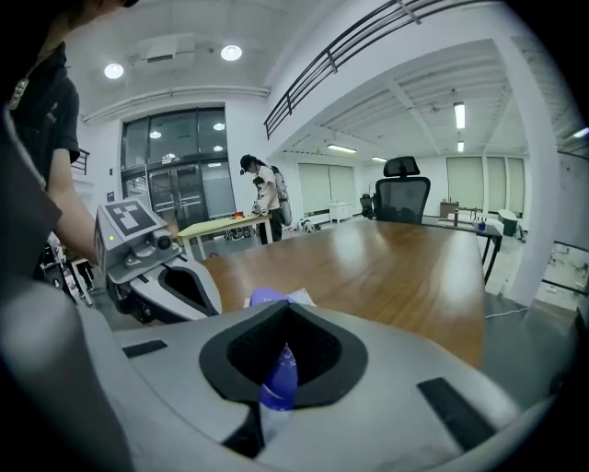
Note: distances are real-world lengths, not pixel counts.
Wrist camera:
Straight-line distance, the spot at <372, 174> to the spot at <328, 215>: 2.93 metres.
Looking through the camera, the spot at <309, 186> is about 5.40 metres away.
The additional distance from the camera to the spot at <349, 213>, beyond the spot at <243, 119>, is 2.36 metres.
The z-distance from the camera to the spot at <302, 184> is 5.24 metres.
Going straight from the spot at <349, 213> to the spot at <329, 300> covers 6.32 metres.
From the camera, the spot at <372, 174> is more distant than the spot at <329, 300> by 5.49 metres.
